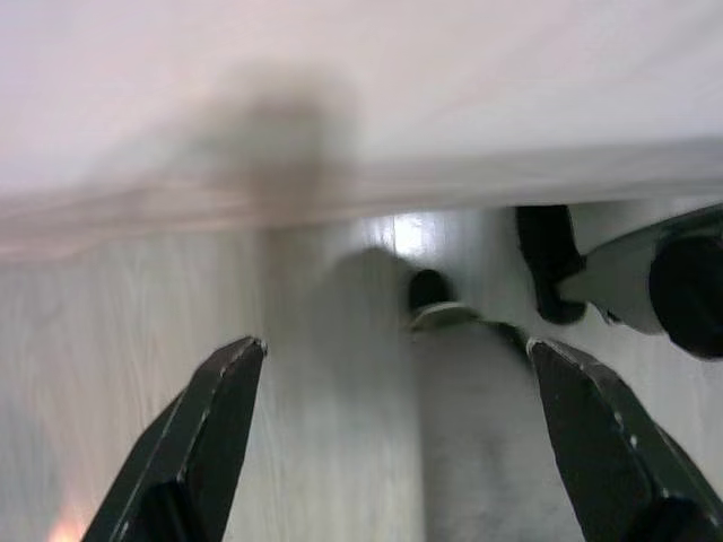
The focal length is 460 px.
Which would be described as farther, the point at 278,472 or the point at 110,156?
the point at 278,472

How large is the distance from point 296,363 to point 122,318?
267 mm

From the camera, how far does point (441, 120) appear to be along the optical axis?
18.7 centimetres

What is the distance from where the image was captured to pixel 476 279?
2.096 ft

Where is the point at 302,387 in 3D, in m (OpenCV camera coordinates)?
(-0.089, 0.165, 0.649)

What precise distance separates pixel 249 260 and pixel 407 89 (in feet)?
1.618

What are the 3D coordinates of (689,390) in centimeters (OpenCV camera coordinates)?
(45.5, 16.8, 64.5)

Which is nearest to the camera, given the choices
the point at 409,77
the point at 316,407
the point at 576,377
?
the point at 576,377

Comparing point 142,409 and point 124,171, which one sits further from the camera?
point 142,409

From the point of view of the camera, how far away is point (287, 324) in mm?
645

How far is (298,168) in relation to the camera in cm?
20.5

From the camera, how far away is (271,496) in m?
0.670

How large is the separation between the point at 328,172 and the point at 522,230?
18.40 inches

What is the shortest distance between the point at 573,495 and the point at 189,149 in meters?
0.187

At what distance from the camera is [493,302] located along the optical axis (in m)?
0.641

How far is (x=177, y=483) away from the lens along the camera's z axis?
0.065m

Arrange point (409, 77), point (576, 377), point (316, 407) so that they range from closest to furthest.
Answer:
1. point (576, 377)
2. point (409, 77)
3. point (316, 407)

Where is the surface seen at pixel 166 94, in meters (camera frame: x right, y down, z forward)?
(-0.083, -0.074, 0.192)

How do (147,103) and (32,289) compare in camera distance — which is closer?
(147,103)

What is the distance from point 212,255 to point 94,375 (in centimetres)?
26.8

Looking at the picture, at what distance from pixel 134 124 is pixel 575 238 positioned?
0.565m

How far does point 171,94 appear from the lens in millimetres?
192

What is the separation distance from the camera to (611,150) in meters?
0.196
